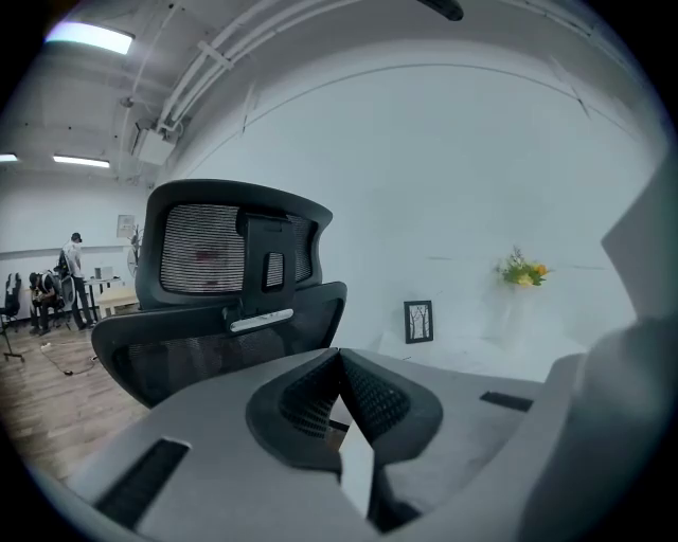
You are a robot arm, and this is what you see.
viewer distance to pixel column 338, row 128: 66.0 cm
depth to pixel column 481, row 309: 48.1 cm
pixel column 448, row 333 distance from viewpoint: 53.1 cm
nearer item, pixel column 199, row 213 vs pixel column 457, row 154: pixel column 199, row 213
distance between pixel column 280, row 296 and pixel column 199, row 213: 13.5 cm
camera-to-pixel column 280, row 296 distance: 18.6 cm
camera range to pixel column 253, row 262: 15.3 cm
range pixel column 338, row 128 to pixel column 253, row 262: 87.7 cm
